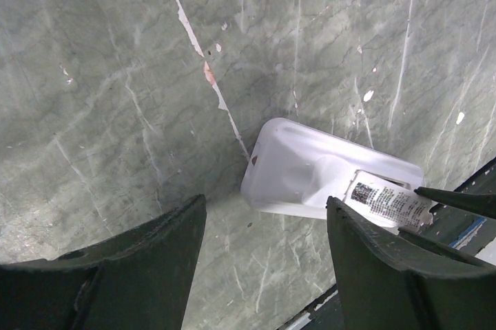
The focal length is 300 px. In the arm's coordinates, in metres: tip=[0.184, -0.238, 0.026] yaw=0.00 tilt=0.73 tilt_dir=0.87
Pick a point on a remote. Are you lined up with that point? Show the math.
Remote: pixel (299, 172)
Going straight down, the gripper lands at: (264, 201)
Gap right in the picture: about 0.018 m
Gap up in the picture: about 0.014 m
Picture right, in the arm's axes = (cos(yaw), sin(yaw)) = (cos(0.00), sin(0.00)) = (1.000, 0.000)
Picture up, in the arm's axes = (-sin(yaw), cos(yaw)) = (0.000, 1.000)
Move = gap right * picture right + gap up * picture up = 0.018 * (1.000, 0.000) + 0.014 * (0.000, 1.000) = (0.018, 0.014) m
Target = tip + move = (0.184, -0.238) + (0.018, 0.014) = (0.202, -0.224) m
Distance to move = sqrt(0.018^2 + 0.014^2) = 0.023 m
Lined up (within 0.02 m)? 0.023 >= 0.02, so no
